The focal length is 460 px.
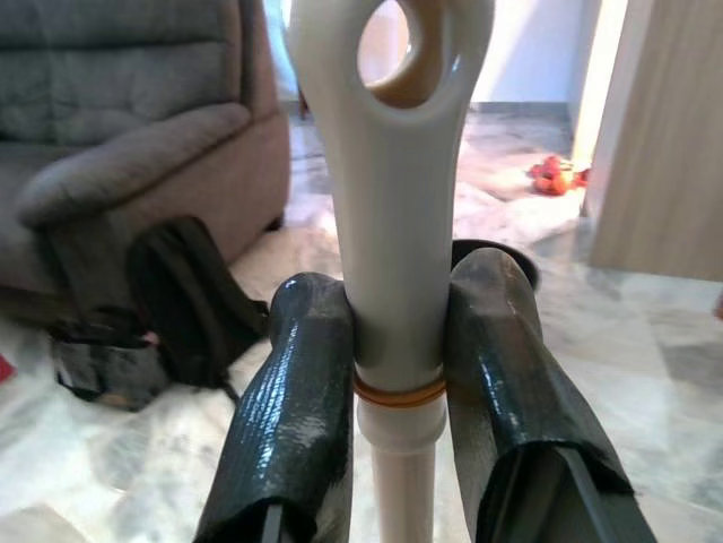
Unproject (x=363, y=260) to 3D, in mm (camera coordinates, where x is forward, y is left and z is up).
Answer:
(80, 0, 2)

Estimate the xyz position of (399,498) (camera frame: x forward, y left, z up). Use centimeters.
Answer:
(12.1, -1.0, -6.0)

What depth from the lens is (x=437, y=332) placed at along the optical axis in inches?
3.52

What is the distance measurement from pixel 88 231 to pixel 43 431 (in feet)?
1.597

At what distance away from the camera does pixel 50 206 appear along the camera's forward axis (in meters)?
0.949

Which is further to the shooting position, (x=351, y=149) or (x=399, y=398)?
(x=399, y=398)

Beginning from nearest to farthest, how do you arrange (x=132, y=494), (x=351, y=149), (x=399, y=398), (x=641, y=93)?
(x=351, y=149) → (x=399, y=398) → (x=132, y=494) → (x=641, y=93)

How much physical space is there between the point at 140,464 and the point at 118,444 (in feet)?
0.289

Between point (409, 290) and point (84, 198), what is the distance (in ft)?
3.399

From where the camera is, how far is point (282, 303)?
0.315 feet

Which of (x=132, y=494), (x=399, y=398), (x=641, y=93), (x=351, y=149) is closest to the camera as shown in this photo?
(x=351, y=149)

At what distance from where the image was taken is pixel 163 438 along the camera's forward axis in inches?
40.71

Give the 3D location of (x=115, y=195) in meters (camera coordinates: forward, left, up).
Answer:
(0.974, 0.525, 0.159)

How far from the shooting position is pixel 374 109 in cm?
6.3

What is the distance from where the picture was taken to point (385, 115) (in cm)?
6.3

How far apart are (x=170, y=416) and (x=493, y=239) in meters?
1.192

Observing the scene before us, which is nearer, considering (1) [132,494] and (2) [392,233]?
(2) [392,233]

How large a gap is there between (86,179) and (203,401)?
0.566m

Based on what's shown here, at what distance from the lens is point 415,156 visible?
0.068 metres

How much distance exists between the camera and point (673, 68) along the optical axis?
1.151 meters

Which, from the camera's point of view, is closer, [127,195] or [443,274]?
[443,274]

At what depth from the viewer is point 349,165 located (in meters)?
0.070

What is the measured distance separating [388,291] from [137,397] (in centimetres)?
118.3
